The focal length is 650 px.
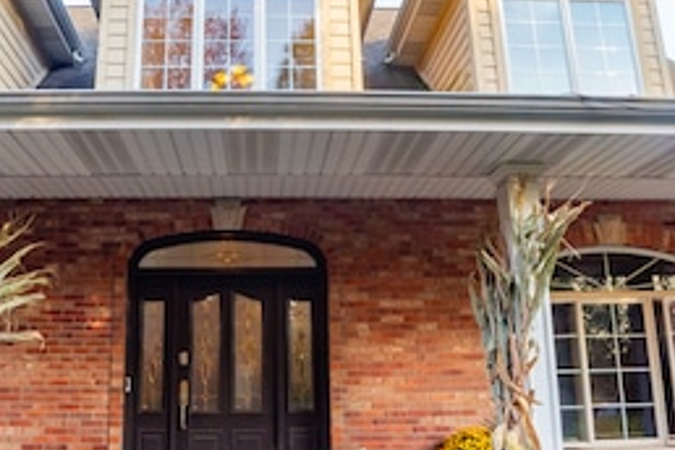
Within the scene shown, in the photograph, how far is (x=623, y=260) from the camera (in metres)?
6.25

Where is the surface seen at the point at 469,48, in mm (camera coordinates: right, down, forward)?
(1095, -1514, 5867)

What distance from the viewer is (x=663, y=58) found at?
6.02 m

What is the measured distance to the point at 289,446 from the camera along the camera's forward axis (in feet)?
18.0

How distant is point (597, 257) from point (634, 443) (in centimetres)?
163

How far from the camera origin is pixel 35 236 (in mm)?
5298

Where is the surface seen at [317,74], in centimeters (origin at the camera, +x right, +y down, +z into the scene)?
(-20, -124, 549)

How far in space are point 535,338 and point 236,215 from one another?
2.56 metres

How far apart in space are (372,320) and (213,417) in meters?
1.61

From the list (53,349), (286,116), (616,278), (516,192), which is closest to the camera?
(286,116)

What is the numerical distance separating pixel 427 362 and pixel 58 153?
3356 millimetres

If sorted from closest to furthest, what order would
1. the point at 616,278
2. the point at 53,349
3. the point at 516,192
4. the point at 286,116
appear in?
1. the point at 286,116
2. the point at 516,192
3. the point at 53,349
4. the point at 616,278

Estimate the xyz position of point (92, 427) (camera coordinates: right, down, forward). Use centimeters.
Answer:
(-201, 165, 504)

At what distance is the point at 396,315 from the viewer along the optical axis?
18.3 feet

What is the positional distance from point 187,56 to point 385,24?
3.51 metres

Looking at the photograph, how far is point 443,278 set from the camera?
5719 millimetres

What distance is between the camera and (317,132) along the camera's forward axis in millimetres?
3819

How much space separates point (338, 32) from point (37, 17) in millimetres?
2853

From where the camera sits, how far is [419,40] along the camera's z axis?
6.81 metres

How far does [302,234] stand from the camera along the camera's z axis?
558cm

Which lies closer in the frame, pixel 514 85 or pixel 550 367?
pixel 550 367

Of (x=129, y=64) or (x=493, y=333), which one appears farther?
(x=129, y=64)

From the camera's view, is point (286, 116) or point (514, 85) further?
point (514, 85)
